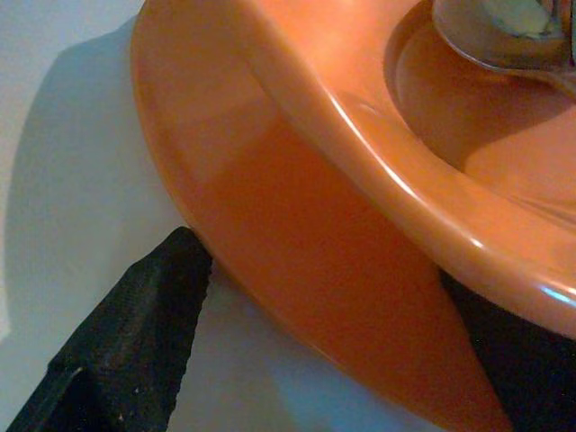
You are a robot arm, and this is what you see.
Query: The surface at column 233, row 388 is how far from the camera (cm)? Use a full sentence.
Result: The estimated depth of the surface at column 233, row 388 from the camera is 8.4 cm.
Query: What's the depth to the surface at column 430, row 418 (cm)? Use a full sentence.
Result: Looking through the camera, the surface at column 430, row 418 is about 7.4 cm away.
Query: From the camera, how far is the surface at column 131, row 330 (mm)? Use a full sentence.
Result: The surface at column 131, row 330 lies at roughly 62 mm from the camera.
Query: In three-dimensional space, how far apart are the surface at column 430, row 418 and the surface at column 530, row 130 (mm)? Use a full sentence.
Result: The real-world distance between the surface at column 430, row 418 and the surface at column 530, row 130 is approximately 81 mm.
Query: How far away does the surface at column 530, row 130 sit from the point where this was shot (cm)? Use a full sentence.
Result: The z-distance from the camera to the surface at column 530, row 130 is 10.1 cm.
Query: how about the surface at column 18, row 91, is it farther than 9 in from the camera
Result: no
